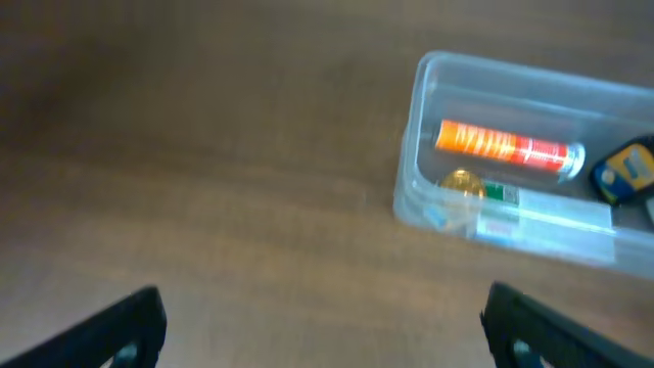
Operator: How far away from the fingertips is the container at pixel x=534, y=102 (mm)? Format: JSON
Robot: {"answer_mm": 297}
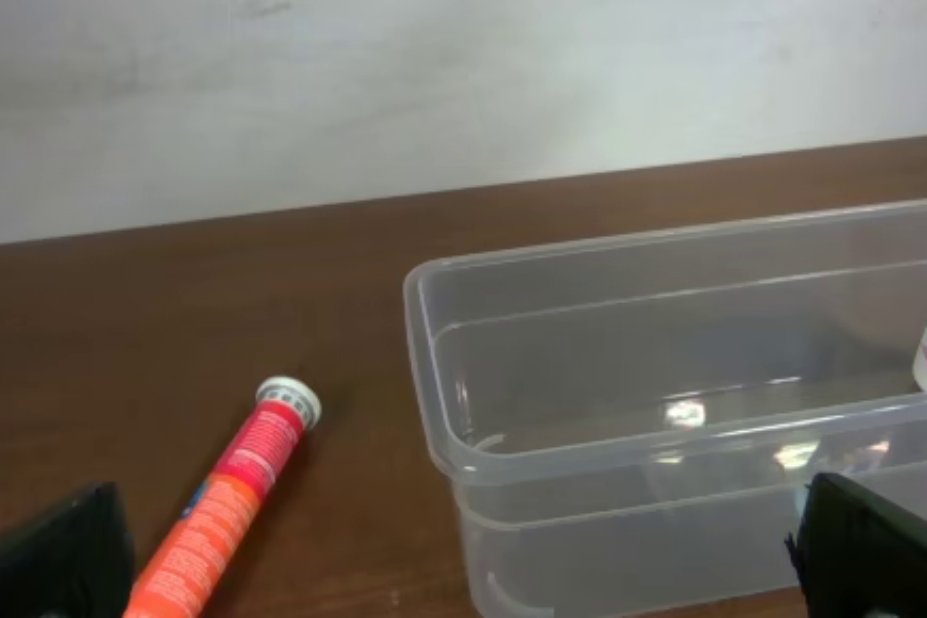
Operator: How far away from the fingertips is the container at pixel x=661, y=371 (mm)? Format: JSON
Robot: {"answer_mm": 284}
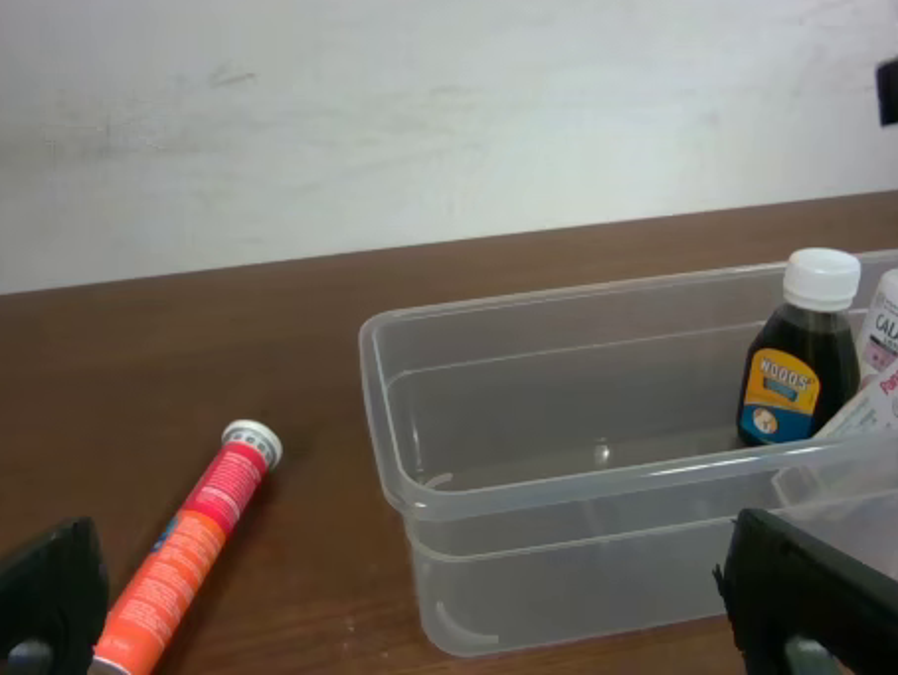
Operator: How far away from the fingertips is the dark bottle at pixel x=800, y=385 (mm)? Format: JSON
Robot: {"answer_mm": 292}
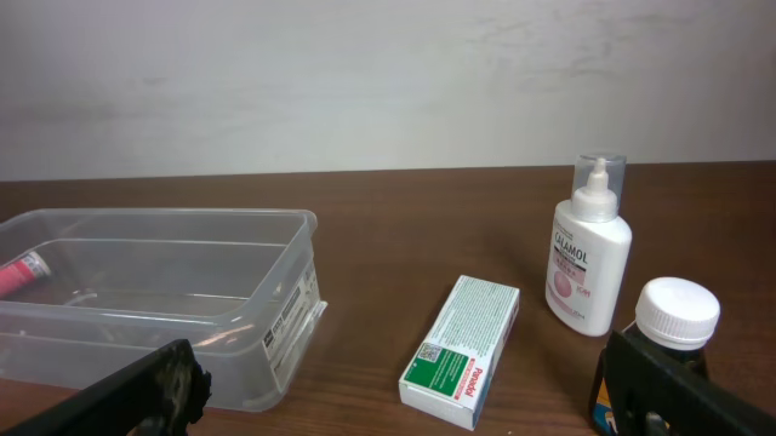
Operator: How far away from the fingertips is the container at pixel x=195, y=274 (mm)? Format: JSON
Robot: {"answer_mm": 351}
